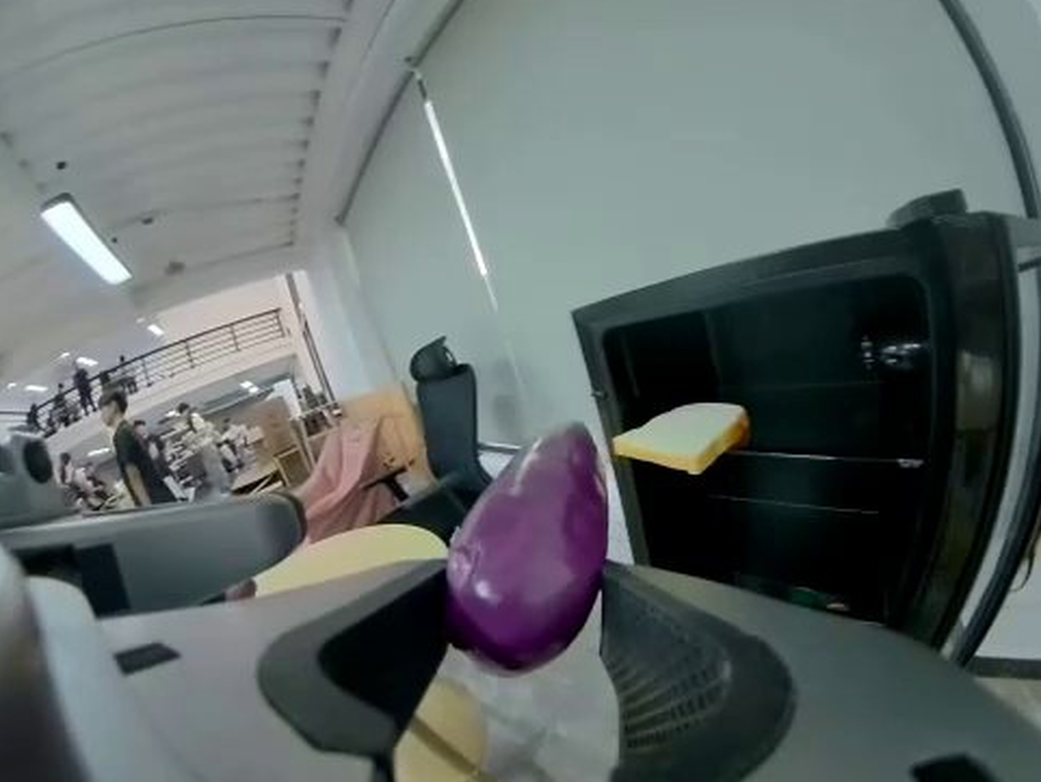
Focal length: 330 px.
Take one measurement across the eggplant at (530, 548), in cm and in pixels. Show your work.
Actual span: about 4.9 cm
Edges: (449, 548), (607, 548)
Span in pixels = 607 - 449 = 158 px
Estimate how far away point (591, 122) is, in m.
0.788
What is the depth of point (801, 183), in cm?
51.6
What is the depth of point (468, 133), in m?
1.124
